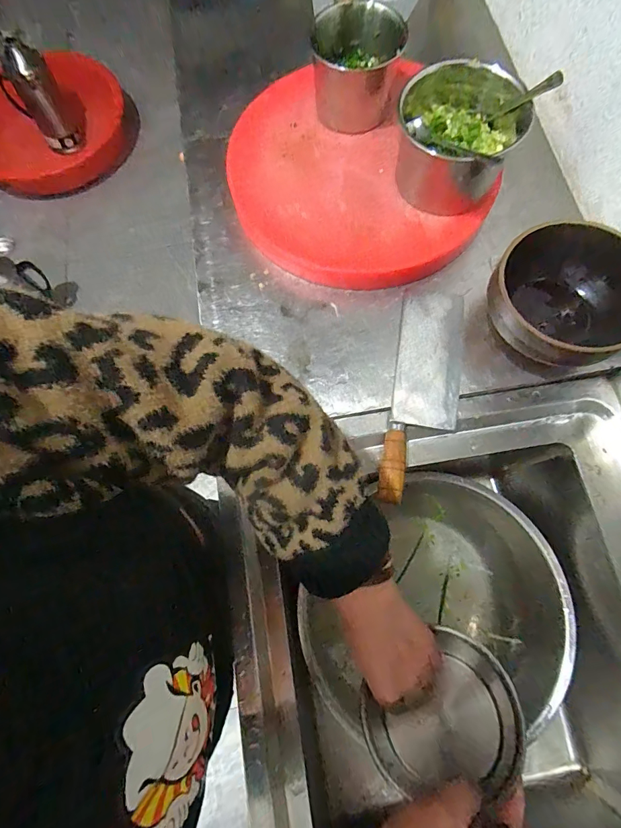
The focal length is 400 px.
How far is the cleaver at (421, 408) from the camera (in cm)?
52.9
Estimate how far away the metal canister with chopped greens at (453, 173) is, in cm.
53.3
